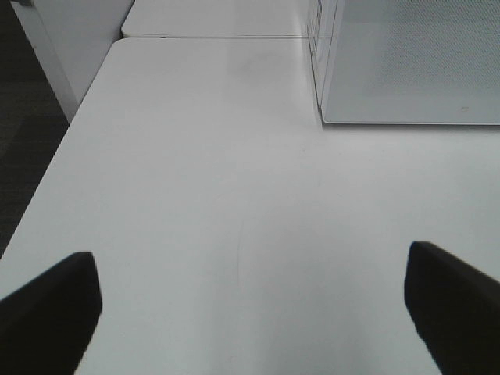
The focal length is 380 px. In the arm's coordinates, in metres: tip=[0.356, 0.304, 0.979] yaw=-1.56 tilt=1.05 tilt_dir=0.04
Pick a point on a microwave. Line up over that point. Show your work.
Microwave: at (396, 62)
Going straight down, the gripper lands: below the picture
Offset right in the picture ≈ 0.168 m
Offset up in the picture ≈ 0.334 m
Picture right, in the arm's axes = (cos(yaw), sin(yaw)) = (cos(-1.56), sin(-1.56)) = (0.011, -1.000)
Picture up, in the arm's axes = (-sin(yaw), cos(yaw)) = (1.000, 0.011)
Move = offset right · picture right + offset up · picture up = 0.168 · (0.011, -1.000) + 0.334 · (1.000, 0.011) = (0.336, -0.164) m
New position = tip + move = (0.356, 0.304) + (0.336, -0.164) = (0.692, 0.140) m
Distance to move = √(0.336² + (-0.164)²) = 0.374 m
Lined up to begin with (within 0.02 m)? 0.374 ≥ 0.02, so no
